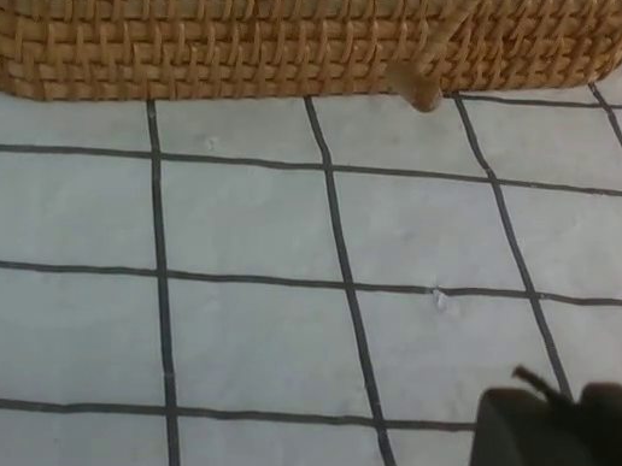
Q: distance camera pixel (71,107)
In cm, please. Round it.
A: Somewhere near 30 centimeters.
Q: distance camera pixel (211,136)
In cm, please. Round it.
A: Somewhere near 31 centimeters.
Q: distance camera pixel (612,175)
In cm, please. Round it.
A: Somewhere near 34 centimeters.
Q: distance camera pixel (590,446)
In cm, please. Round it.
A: Somewhere near 11 centimeters.
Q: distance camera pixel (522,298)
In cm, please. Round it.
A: Somewhere near 30 centimeters.
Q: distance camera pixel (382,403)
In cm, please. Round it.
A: Somewhere near 26 centimeters.
